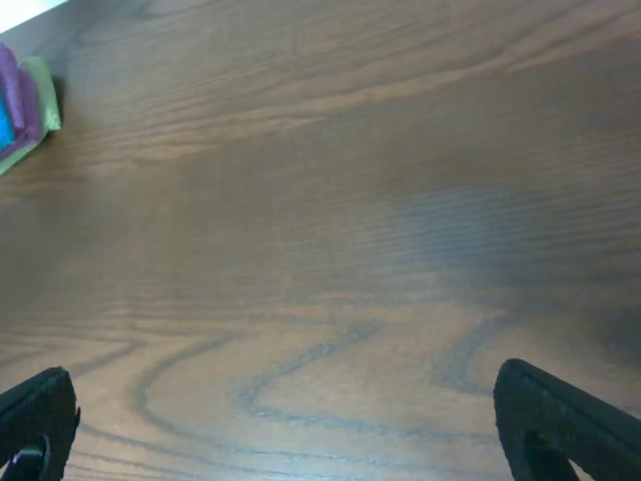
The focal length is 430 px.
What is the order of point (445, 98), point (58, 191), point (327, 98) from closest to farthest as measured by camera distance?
1. point (445, 98)
2. point (327, 98)
3. point (58, 191)

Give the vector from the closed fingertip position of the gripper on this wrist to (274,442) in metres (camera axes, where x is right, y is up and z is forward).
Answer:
(-0.021, -0.099, 0.190)

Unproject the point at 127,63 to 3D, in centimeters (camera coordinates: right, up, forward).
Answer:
(-23.3, 21.4, 49.9)

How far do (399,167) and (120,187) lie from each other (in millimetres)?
277

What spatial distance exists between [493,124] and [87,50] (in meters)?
0.52

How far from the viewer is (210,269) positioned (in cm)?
35.0

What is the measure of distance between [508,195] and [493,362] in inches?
4.25

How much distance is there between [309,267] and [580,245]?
0.17 meters

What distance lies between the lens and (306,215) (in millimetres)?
339

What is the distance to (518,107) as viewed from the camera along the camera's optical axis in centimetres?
31.7

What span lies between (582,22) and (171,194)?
0.35 meters

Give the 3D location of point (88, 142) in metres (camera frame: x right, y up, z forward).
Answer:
(-0.265, 0.112, 0.468)

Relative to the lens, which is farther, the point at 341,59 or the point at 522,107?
the point at 341,59

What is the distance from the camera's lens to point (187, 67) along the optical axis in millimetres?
456

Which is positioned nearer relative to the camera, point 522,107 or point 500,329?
point 500,329

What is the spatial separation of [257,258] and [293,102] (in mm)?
148

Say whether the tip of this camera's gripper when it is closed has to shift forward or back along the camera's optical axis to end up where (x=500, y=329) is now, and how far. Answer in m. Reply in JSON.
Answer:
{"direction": "forward", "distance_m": 0.174}

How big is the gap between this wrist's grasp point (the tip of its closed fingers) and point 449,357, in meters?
0.20

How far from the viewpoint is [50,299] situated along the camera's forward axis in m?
0.40

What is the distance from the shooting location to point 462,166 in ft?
1.03

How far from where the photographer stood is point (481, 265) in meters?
0.28

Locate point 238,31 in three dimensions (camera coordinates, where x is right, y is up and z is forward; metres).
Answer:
(-0.087, 0.221, 0.449)

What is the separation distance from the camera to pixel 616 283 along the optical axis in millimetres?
259

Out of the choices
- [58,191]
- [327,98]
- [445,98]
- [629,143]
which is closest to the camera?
[629,143]

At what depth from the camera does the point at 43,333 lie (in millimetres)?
384

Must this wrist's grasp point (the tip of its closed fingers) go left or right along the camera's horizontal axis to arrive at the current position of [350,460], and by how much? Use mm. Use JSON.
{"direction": "right", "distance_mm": 28}

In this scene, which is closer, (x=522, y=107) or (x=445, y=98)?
(x=522, y=107)
